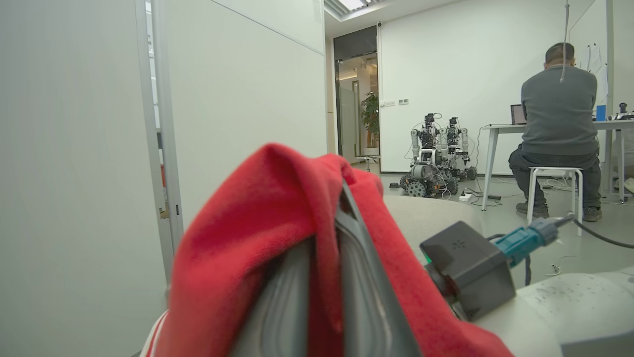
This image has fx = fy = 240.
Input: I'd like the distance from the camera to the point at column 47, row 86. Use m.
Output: 0.530 meters or so.
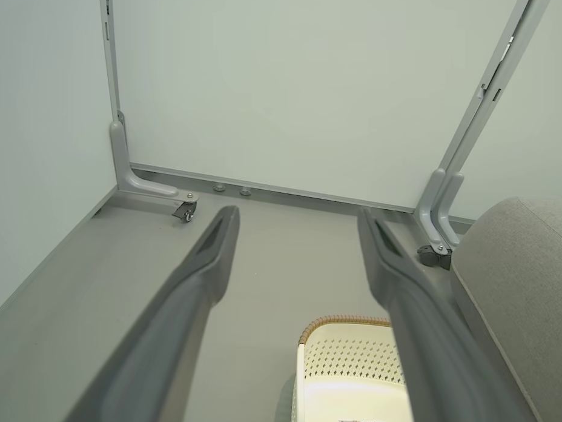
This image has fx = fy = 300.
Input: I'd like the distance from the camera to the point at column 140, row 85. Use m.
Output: 0.770 meters or so.
